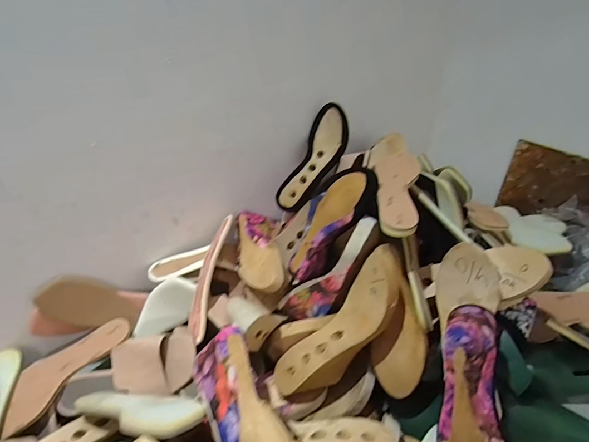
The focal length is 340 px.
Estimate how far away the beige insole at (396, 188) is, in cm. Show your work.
Edges: (395, 153), (403, 237)
Physical size ≈ 14.2 cm
Size in the image = √((403 − 395)² + (237 − 153)²) = 84 px
Distance from the camera = focal length × physical size / size in the image = 340 × 14.2 / 84 = 57.5 cm
